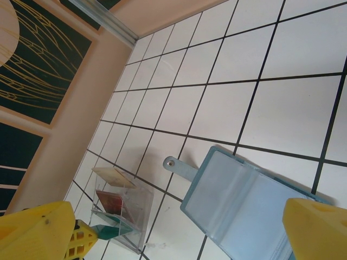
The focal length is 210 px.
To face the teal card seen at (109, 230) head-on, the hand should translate 102 millimetres left and 210 millimetres down.
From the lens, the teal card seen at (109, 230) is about 329 millimetres away.
